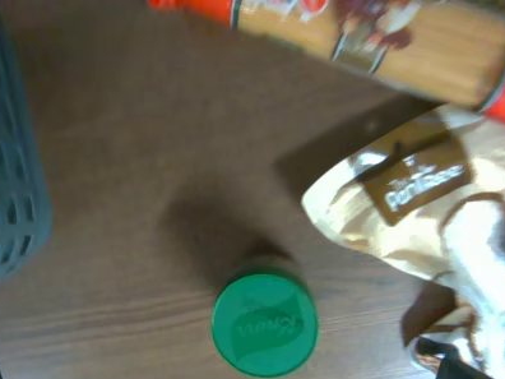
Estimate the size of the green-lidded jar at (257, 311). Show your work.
True size ≈ 6.6 cm
Edges: (236, 277), (293, 369)
Size in pixels = √((293 - 236)² + (369 - 277)²) = 108 px
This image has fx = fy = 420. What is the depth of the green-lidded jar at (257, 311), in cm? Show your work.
Distance = focal length × true size / size in pixels = 420 × 6.6 / 108 = 25.7 cm
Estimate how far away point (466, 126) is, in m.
0.274
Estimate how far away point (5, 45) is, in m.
0.327
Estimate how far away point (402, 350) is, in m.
0.322
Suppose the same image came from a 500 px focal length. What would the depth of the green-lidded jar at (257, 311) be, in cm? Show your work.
Distance = focal length × true size / size in pixels = 500 × 6.6 / 108 = 30.6 cm
